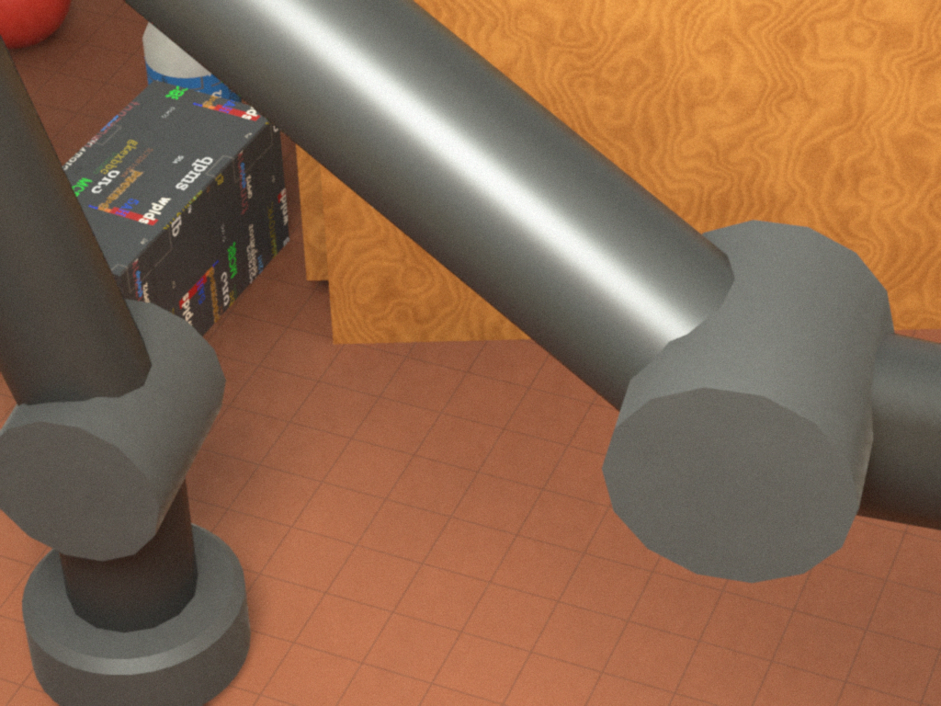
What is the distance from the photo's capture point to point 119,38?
1278mm

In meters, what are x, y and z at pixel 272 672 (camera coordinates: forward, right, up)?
(0.928, -0.075, -0.121)

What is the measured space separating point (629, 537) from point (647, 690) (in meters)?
0.083

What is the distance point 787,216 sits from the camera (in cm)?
103.9

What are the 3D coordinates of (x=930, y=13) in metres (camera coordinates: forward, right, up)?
(0.975, 0.184, 0.136)

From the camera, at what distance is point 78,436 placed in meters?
0.822

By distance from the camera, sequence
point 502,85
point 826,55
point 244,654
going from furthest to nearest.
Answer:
point 826,55 > point 244,654 > point 502,85

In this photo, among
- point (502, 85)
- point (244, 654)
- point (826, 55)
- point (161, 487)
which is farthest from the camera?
point (826, 55)

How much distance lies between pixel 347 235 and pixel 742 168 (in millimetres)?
170

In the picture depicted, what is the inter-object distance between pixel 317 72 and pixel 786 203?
446 mm

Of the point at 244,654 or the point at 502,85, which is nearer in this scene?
the point at 502,85

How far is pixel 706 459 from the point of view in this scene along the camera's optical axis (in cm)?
59.8

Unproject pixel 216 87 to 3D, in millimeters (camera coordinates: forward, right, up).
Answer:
(1152, -120, 125)

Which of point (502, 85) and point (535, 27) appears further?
point (535, 27)

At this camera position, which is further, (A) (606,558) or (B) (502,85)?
(A) (606,558)

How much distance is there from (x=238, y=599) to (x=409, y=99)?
1.120 ft

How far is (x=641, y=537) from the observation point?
620 millimetres

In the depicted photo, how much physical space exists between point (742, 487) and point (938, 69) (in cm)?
43.7

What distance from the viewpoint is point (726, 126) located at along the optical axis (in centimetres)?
100.9

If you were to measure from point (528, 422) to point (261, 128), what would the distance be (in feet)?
0.592

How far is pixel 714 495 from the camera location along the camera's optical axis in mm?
605

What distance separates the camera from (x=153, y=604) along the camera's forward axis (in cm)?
89.3

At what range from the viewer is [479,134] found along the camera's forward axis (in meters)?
0.617
